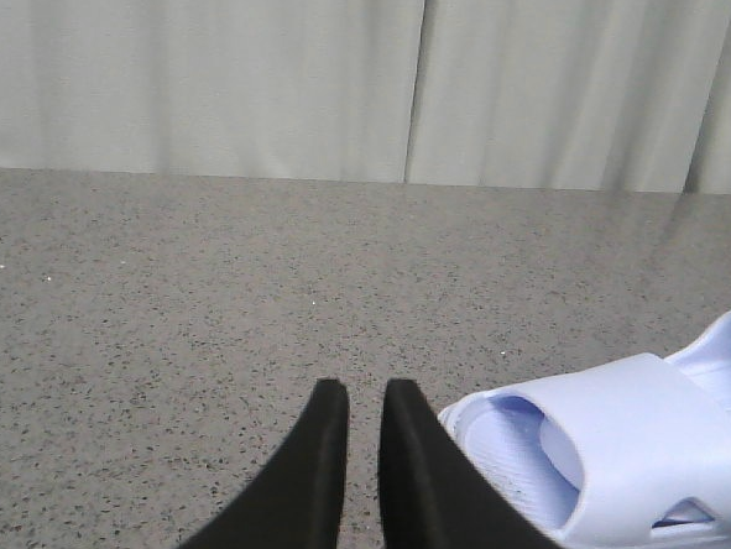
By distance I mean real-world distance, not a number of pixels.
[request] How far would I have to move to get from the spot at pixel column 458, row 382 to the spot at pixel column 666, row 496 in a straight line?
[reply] 13.3 cm
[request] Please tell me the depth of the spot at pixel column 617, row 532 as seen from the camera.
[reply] 23.8 cm
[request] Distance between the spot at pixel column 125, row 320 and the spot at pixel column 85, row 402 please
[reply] 7.3 cm
